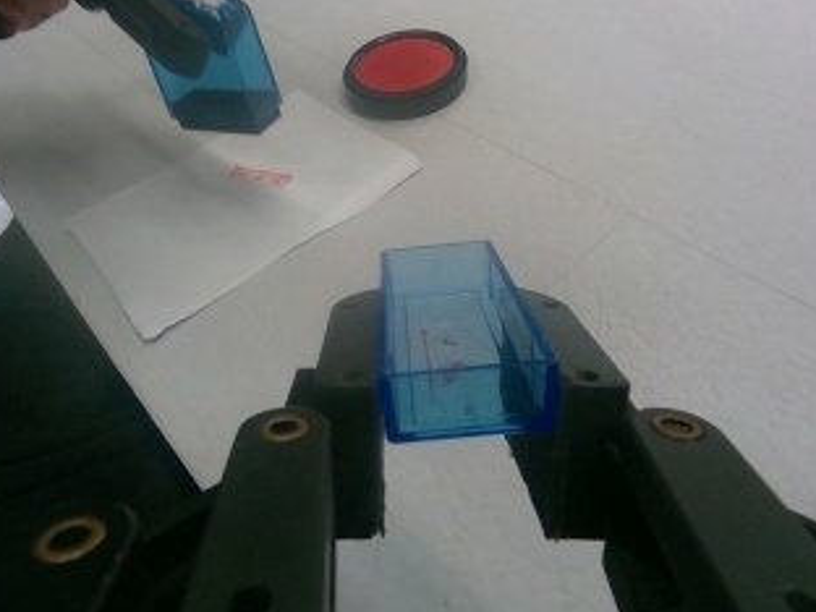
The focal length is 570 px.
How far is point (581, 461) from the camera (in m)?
0.077
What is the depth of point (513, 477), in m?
0.184
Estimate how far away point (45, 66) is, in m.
0.399
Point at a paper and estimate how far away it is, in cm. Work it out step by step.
Location: (184, 234)
Opposite edges: (108, 280), (356, 129)
Size in pixels = sqrt((356 - 108)^2 + (280 - 129)^2) = 290 px
Real size ≈ 14.6 cm
Distance = focal length * real size / size in pixels = 570 * 14.6 / 290 = 28.7 cm
